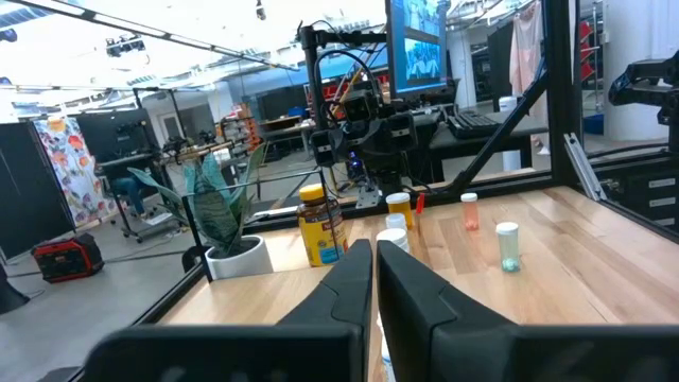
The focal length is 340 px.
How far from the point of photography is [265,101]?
14.532ft

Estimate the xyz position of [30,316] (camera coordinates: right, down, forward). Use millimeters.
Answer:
(-2446, 958, 2664)

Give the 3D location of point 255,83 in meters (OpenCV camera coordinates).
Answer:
(-1.118, -1.419, 4.382)

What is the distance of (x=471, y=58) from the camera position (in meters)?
3.593

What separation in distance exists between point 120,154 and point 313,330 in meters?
4.661

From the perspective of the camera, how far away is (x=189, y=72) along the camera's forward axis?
433.0cm

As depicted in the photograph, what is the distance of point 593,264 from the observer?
358 millimetres

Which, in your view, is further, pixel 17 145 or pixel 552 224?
pixel 17 145

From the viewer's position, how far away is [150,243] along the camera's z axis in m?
3.451

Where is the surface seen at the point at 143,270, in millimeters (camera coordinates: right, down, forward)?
(-1718, 654, 2946)

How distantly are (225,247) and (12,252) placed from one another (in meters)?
4.313

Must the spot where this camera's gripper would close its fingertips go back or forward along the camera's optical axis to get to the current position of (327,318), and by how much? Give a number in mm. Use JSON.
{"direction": "back", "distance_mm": 50}

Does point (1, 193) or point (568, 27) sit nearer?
point (568, 27)

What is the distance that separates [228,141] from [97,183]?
162.5cm

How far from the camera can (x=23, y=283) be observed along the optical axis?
3.425m

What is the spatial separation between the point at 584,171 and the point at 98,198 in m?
4.769

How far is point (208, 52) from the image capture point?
4.316m

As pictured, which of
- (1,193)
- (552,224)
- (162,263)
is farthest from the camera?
(1,193)

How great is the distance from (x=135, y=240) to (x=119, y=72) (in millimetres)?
2162

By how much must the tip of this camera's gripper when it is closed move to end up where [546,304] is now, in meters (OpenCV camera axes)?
(0.186, 0.086, 0.217)

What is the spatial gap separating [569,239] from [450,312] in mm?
433

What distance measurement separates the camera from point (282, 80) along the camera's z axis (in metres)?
4.401

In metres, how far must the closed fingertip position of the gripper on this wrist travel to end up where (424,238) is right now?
0.420

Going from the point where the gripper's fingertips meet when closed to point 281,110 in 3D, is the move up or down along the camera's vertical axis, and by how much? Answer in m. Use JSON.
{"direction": "up", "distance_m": 1.103}

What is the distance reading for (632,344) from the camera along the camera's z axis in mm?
35

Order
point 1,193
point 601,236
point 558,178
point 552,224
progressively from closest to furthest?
point 601,236, point 552,224, point 558,178, point 1,193

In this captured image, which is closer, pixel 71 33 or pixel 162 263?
pixel 162 263
